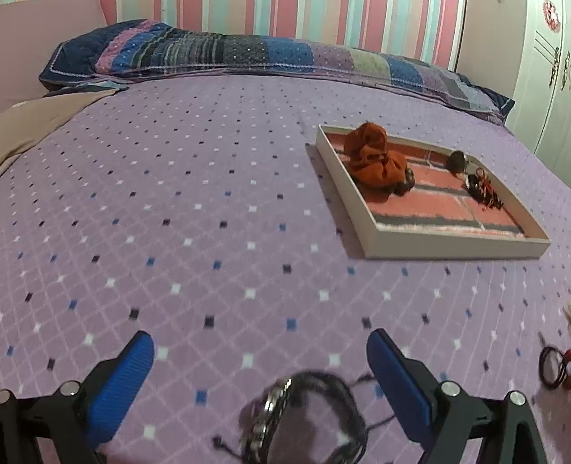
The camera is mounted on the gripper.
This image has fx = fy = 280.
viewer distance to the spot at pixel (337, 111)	56.5cm
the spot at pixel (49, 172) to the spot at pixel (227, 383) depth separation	16.7cm
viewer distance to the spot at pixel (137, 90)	68.4cm
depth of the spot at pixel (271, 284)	20.0cm
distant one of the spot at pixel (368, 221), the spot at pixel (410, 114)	the spot at pixel (410, 114)
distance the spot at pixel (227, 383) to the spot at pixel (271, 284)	8.1cm
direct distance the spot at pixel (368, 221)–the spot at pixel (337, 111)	42.4cm
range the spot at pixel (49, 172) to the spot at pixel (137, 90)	52.0cm
